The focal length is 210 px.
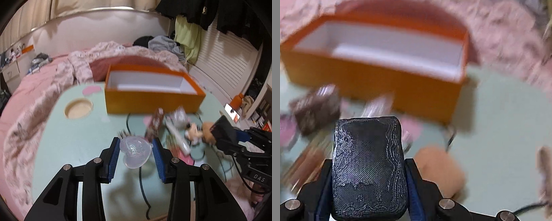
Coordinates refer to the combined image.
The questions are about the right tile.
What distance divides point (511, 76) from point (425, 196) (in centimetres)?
31.7

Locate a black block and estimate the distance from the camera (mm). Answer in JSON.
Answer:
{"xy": [369, 168], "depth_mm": 101}

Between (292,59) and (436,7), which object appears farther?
(436,7)

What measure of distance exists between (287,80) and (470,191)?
10.93 inches

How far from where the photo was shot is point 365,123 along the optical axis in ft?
0.383

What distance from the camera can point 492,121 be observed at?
256 mm

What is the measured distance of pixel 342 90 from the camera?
241 millimetres

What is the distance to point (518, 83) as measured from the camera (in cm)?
32.8

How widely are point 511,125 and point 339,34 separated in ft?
0.989

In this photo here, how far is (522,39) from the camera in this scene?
665 millimetres

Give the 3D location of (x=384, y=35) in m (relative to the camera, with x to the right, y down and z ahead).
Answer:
(-0.046, -0.118, 0.309)

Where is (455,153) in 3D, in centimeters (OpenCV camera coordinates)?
(4.3, 4.5, 21.5)

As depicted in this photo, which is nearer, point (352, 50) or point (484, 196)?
point (484, 196)

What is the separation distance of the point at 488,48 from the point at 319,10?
1.874 ft

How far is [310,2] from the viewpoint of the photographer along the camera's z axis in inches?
25.10

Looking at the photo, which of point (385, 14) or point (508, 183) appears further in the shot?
point (385, 14)

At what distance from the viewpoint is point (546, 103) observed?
301 mm

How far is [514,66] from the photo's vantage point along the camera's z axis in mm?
525
